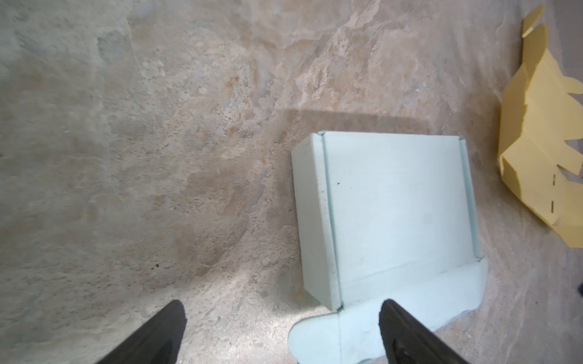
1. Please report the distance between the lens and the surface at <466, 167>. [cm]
approx. 18.1 cm
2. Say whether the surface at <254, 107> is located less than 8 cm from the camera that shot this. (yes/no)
no
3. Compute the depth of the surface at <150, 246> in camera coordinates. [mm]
approx. 125 mm
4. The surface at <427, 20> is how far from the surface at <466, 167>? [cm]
approx. 18.3 cm
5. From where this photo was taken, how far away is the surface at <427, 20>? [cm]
approx. 24.3 cm
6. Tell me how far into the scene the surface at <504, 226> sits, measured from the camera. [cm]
approx. 27.1 cm
